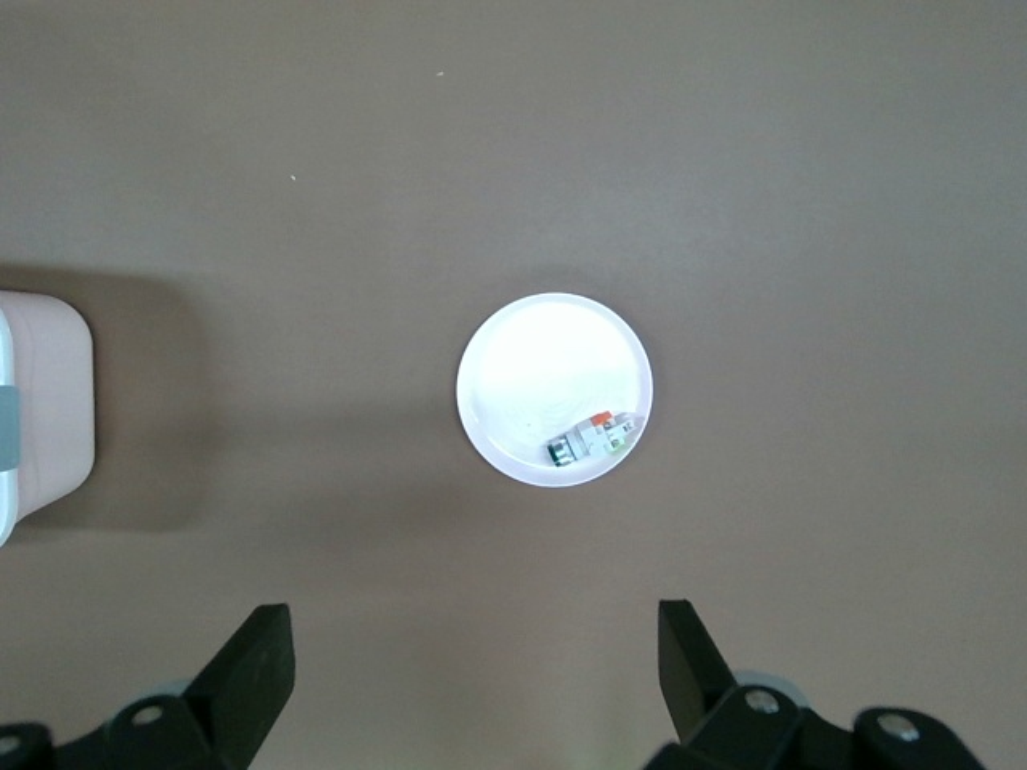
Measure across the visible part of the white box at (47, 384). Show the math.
Actual size ≈ 18.6 cm
Edges: (47, 297), (47, 504)
Size in pixels = 504 - 297 = 207 px
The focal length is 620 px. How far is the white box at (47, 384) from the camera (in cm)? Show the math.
Distance from the camera = focal length * actual size / size in pixels = 620 * 18.6 / 207 = 55.7 cm
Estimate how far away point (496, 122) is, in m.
0.574
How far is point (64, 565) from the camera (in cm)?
62.9
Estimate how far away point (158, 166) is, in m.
0.581
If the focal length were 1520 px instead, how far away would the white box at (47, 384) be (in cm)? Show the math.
Distance from the camera = focal length * actual size / size in pixels = 1520 * 18.6 / 207 = 136.6 cm
